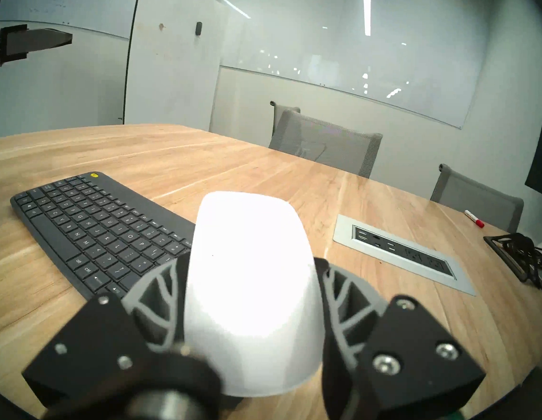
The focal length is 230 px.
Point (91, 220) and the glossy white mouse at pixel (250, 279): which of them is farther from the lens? point (91, 220)
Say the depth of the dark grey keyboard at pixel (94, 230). 21.4 cm
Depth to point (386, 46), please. 205.2 cm
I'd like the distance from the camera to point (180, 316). 7.9 cm
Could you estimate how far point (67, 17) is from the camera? 107.9 cm
